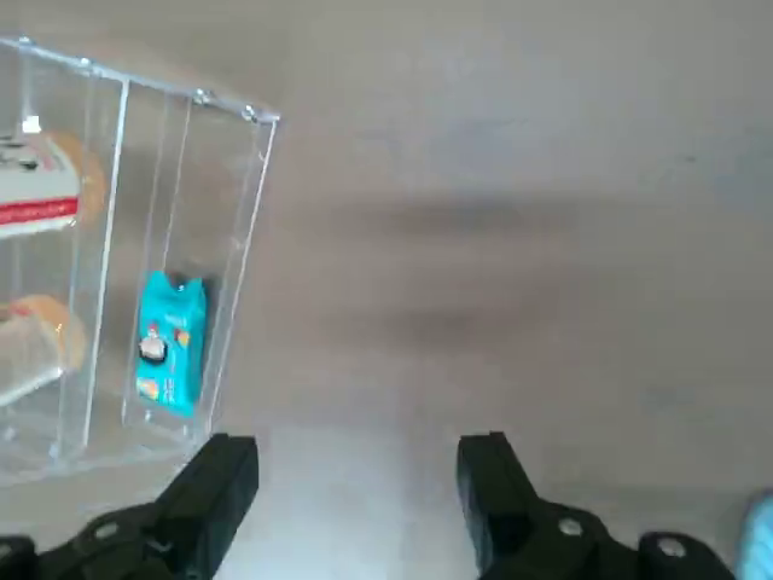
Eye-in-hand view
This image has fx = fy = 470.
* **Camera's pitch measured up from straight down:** 19°
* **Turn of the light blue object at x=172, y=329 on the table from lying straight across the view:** 78°
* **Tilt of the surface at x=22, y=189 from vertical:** 5°
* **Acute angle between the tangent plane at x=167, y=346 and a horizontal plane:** 4°
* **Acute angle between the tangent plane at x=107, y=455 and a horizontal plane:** 0°
